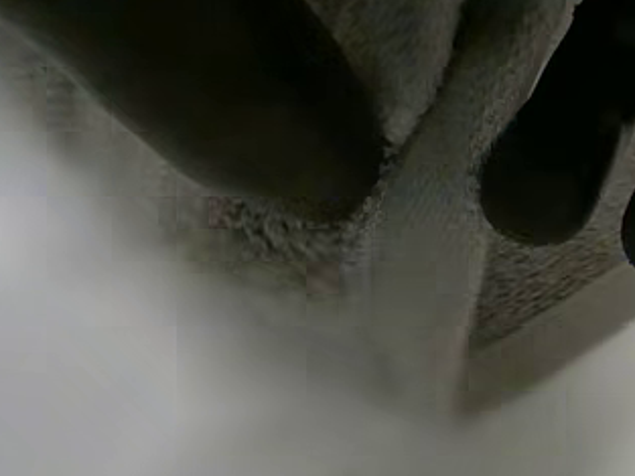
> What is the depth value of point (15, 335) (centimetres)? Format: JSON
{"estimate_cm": 21.3}
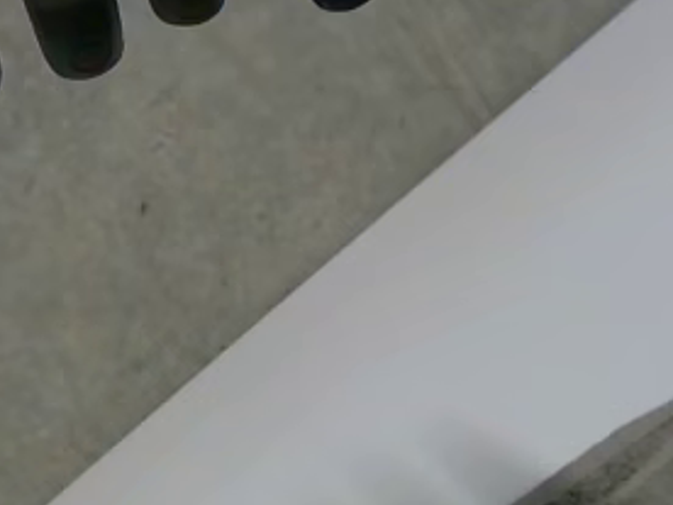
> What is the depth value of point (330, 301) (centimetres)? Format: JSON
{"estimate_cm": 55.2}
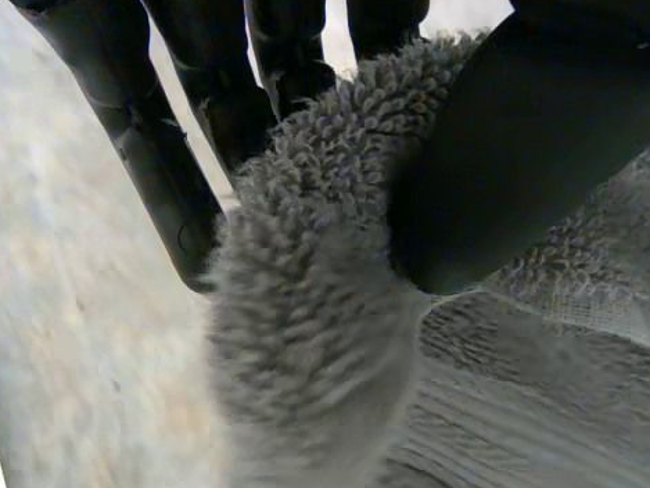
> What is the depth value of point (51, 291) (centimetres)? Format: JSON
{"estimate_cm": 59.1}
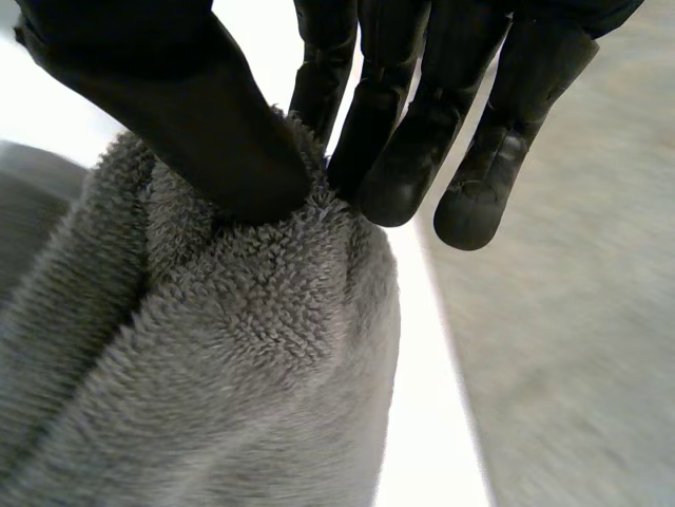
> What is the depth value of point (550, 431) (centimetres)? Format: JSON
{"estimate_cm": 56.5}
